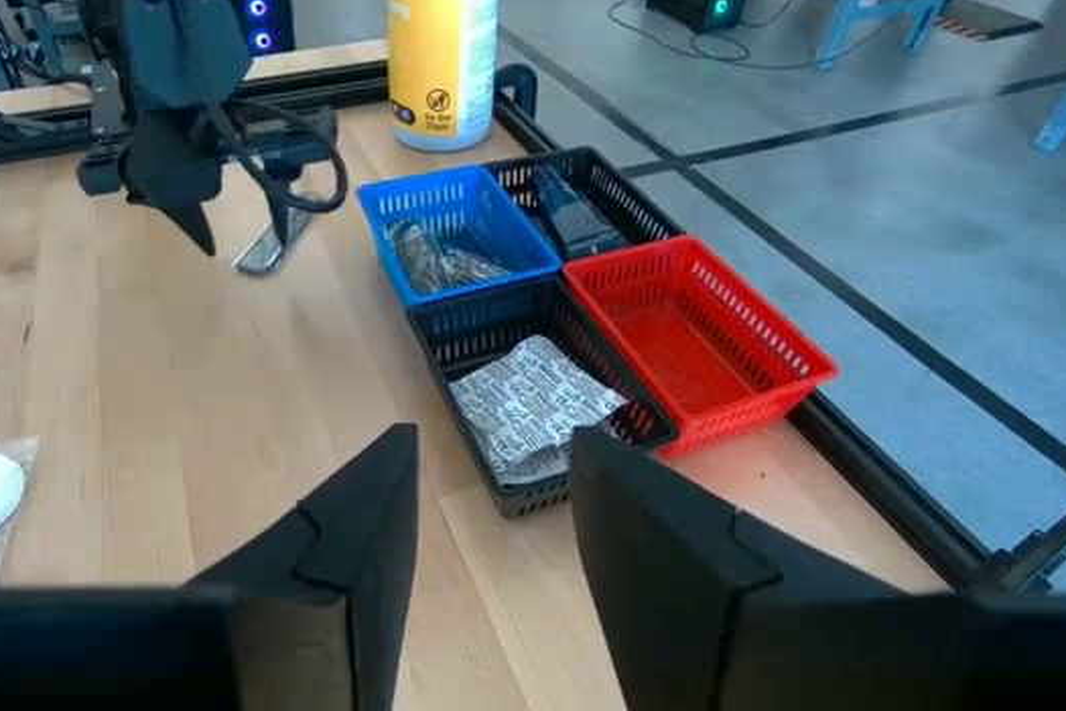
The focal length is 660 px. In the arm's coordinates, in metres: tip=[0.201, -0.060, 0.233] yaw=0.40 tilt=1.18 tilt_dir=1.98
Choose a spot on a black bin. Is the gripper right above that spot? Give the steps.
Black bin: at (463, 332)
Where the gripper would land: below the image
Offset right in the image ≈ 0.004 m
Offset up in the image ≈ 0.274 m
Image right, in the arm's axes = (cos(yaw), sin(yaw)) = (cos(0.40), sin(0.40)) = (0.921, 0.389)
Image up, in the arm's axes = (-sin(yaw), cos(yaw)) = (-0.389, 0.921)
Move = offset right · image right + offset up · image up = 0.004 · (0.921, 0.389) + 0.274 · (-0.389, 0.921) = (-0.103, 0.254) m
Goal = tip + move = (0.201, -0.060) + (-0.103, 0.254) = (0.098, 0.194) m
Distance to move = √((-0.103)² + 0.254²) = 0.274 m
Lined up (within 0.02 m)? 0.274 ≥ 0.02, so no
